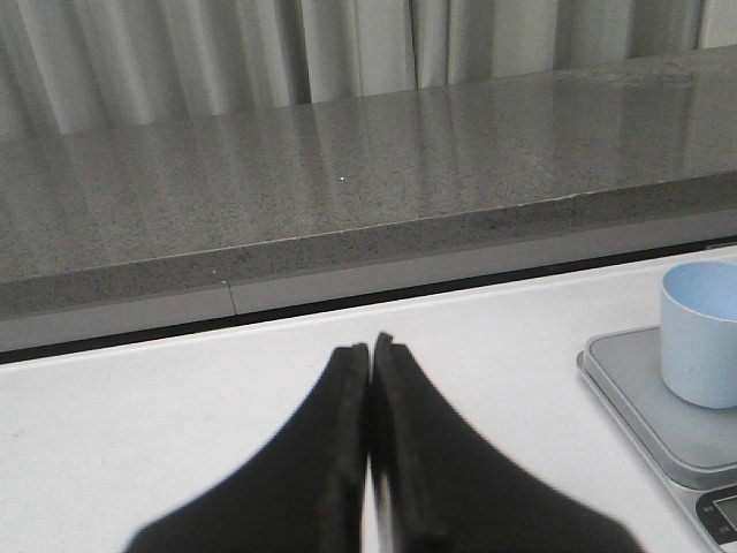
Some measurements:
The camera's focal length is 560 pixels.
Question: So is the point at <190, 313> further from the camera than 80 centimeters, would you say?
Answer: no

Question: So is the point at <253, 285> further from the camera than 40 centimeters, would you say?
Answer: yes

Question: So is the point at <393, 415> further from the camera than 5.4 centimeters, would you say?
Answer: yes

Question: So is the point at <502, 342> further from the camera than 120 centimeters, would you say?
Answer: no

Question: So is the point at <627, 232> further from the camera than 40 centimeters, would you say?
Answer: yes

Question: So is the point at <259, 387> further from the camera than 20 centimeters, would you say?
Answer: yes

